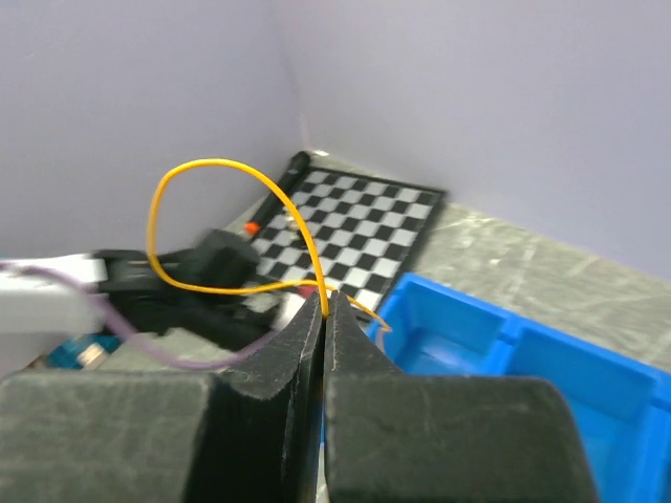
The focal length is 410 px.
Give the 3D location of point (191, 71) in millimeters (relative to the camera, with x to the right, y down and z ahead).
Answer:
(-275, -321, 741)

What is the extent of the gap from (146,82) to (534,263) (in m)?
0.711

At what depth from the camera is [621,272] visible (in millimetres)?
622

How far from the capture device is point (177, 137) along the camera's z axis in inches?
30.30

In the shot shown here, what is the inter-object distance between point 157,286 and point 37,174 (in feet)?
1.332

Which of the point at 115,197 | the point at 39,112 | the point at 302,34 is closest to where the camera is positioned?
the point at 39,112

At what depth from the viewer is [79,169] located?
66.3 cm

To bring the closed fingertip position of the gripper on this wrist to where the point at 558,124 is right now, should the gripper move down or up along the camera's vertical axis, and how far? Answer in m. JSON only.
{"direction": "up", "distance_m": 0.190}

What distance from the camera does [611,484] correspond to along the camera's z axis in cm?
41.5

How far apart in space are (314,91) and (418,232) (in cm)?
39.1

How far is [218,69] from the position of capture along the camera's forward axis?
77.8cm

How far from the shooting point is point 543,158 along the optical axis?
60.8cm

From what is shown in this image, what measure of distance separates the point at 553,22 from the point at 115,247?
0.772 m

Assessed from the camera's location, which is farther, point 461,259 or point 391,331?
point 461,259

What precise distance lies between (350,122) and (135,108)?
1.327ft

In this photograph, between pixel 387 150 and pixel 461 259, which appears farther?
pixel 387 150

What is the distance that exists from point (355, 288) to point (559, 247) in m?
0.342

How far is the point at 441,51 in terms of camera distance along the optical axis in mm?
610

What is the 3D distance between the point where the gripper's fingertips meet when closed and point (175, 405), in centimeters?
11.7

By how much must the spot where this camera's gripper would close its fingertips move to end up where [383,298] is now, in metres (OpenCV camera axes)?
(0.068, 0.059, 0.506)

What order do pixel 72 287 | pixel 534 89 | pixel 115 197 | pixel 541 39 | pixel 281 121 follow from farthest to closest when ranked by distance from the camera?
pixel 281 121 > pixel 115 197 > pixel 534 89 > pixel 541 39 > pixel 72 287

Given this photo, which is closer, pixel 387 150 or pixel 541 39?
pixel 541 39

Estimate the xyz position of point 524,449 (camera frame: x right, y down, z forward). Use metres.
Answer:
(0.013, 0.015, 0.030)

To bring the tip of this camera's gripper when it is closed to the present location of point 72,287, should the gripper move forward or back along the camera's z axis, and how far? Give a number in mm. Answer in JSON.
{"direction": "forward", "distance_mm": 205}

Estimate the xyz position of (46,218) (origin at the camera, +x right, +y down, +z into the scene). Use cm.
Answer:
(-47.6, -5.0, 65.5)

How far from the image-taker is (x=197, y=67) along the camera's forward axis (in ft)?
2.449

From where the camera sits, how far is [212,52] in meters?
0.757
